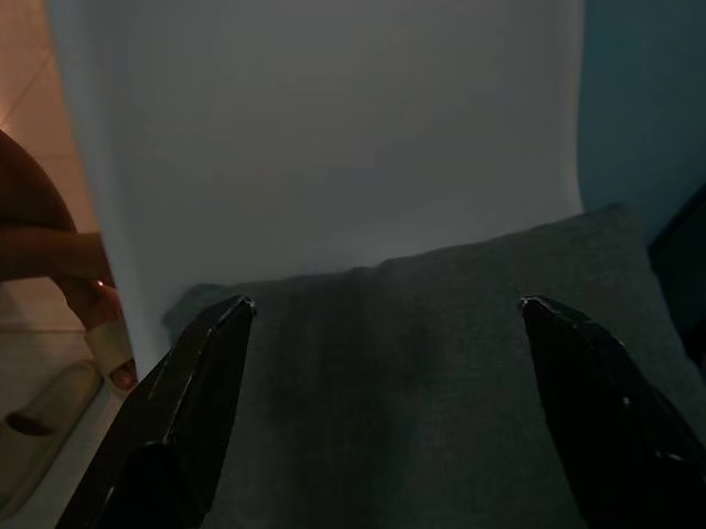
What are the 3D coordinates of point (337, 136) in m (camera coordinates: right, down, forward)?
(-0.015, -0.089, 0.320)

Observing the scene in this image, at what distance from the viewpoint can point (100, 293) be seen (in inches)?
32.78

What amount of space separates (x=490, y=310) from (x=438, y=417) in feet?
0.30

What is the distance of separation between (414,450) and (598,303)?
184 mm

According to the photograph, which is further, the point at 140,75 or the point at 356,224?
the point at 356,224

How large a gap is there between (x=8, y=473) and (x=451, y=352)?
802 mm

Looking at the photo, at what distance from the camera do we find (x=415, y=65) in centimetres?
30.5

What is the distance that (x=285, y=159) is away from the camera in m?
0.32

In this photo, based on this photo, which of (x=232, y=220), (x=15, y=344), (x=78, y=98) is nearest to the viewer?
(x=78, y=98)

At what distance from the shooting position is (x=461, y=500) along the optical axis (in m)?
0.29

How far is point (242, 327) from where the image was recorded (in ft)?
0.33

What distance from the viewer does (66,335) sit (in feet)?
2.89

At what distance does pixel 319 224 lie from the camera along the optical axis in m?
0.36

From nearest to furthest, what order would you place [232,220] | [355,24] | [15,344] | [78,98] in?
[78,98] → [355,24] → [232,220] → [15,344]

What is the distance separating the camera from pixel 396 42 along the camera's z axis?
0.29 m

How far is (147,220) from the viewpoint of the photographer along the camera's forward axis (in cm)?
29.4

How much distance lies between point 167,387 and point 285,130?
25.4 cm

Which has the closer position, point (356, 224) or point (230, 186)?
point (230, 186)

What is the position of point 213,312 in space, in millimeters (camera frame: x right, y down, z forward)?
(-31, 11, 96)

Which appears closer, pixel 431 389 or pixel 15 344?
pixel 431 389

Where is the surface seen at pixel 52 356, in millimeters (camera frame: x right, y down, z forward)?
(-593, 187, 859)

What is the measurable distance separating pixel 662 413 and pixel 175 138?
10.90 inches

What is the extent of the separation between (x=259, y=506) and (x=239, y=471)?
2.5cm
